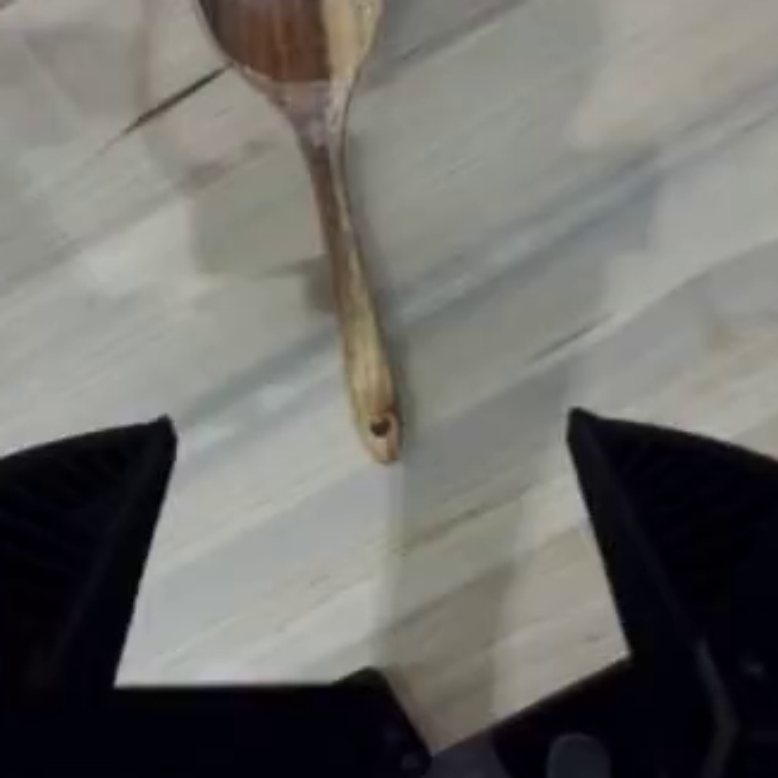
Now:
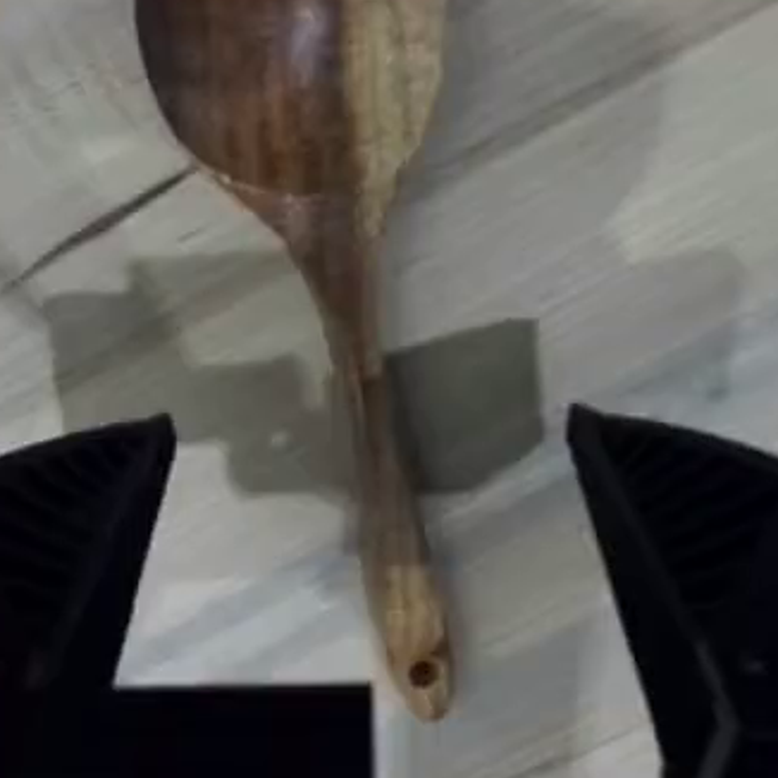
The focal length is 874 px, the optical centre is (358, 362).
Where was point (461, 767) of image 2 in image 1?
[411, 509]
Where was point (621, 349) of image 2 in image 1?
[510, 196]
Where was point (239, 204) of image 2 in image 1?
[256, 90]
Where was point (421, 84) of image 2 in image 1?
[370, 10]
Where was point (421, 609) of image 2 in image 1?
[377, 372]
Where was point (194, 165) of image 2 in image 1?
[229, 63]
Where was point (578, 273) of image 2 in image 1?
[478, 142]
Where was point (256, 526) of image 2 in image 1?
[266, 319]
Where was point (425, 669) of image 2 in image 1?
[384, 426]
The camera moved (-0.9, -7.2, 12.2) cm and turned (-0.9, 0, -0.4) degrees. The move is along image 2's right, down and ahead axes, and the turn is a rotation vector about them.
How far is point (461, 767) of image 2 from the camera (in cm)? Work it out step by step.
Match in image 1: (411, 509)
Lens distortion: small
With the camera's turn undone = (411, 509) rotated by (0.9, 0, 0.4) degrees = (410, 495)
Shift in y = 495 - 767 = -272 px
Pixels from centre = 495 - 362 = 133 px
Depth = (focal length * move down - pixels from centre * move ahead) / shift = (874 * (-7.2) - 133 * 12.2) / (-272) = (-6292.8 - 1622.6) / (-272) = -7915.4 / (-272) = 29.1 cm
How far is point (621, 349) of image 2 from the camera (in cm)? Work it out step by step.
Match in image 1: (510, 196)
Lens distortion: small
With the camera's turn undone = (510, 196) rotated by (0.9, 0, 0.4) degrees = (512, 183)
Shift in y = 183 - 349 = -166 px
Pixels from centre = 183 - 362 = -179 px
Depth = (focal length * move down - pixels from centre * move ahead) / shift = (874 * (-7.2) - (-179) * 12.2) / (-166) = (-6292.8 - (-2183.8)) / (-166) = -4109 / (-166) = 24.8 cm
